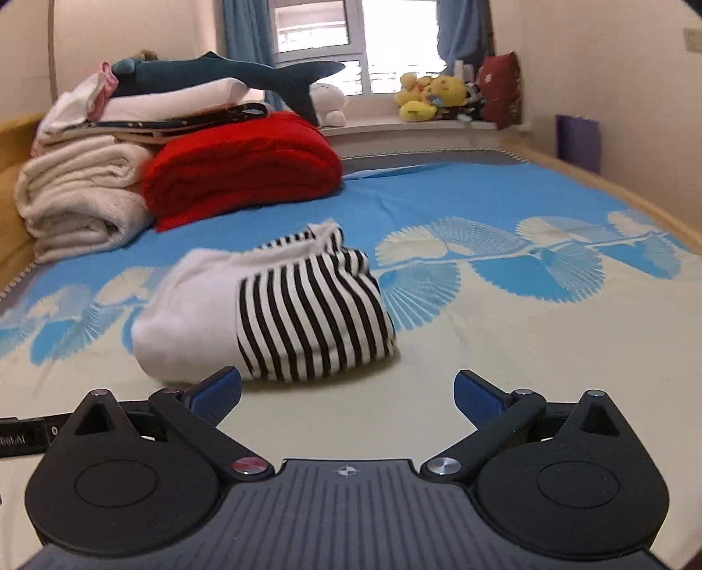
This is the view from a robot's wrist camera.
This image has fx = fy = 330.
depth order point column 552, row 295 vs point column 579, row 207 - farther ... point column 579, row 207
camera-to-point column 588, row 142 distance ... 103 cm
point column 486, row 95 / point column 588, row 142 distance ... 55 cm
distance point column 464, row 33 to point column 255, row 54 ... 124 cm
